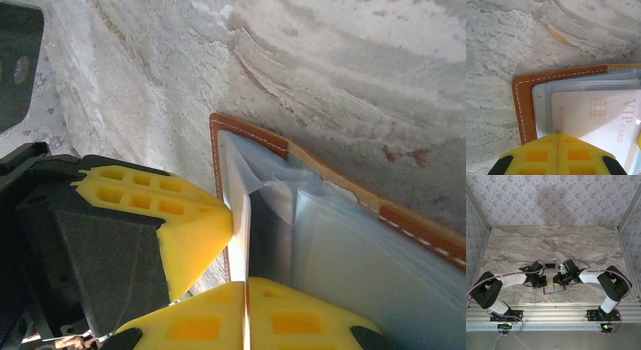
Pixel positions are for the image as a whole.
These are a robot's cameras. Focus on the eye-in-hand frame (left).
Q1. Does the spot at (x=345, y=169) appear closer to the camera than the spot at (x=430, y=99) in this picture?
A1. no

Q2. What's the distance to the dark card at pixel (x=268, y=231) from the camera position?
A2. Maybe 0.093m.

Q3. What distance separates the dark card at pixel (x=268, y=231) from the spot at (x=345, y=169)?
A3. They're about 0.030m apart.

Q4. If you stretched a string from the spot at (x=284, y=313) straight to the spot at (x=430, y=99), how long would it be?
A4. Roughly 0.059m.

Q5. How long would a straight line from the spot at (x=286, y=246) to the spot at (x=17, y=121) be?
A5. I get 0.115m.

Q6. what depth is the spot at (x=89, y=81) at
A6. Around 0.320m.

